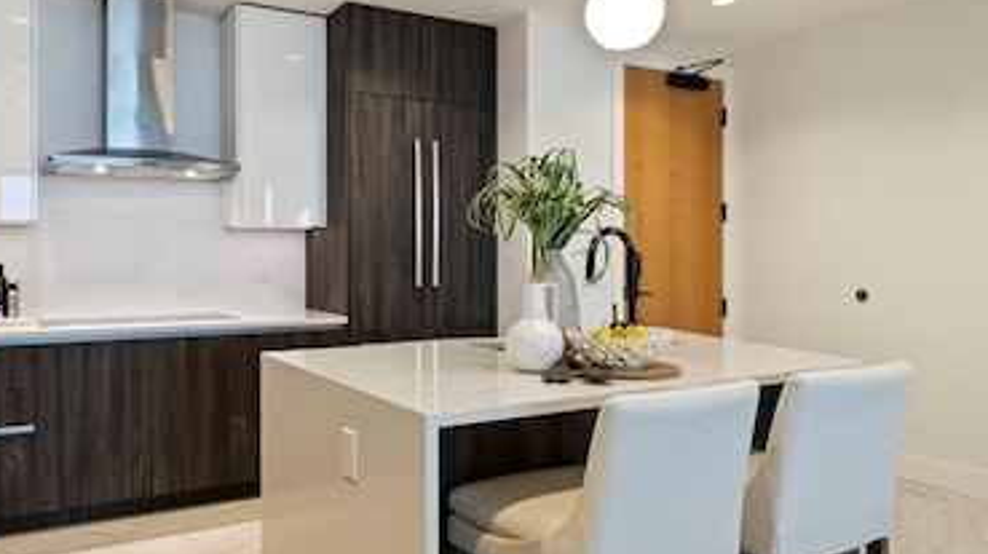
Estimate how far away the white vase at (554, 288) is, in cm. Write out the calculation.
Edges: (546, 251), (579, 328)
Actual span: about 22.7 cm
Span in the image = sqrt((579 - 546)^2 + (328 - 251)^2) = 84 px
Focal length: about 740 px
Distance = focal length * actual span / span in the image = 740 * 22.7 / 84 = 200.0 cm
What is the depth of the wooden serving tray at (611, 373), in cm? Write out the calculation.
Edges: (542, 373), (681, 372)
Actual span: about 33.1 cm
Span in the image = sqrt((681 - 542)^2 + (373 - 372)^2) = 139 px
Distance = focal length * actual span / span in the image = 740 * 33.1 / 139 = 176.2 cm
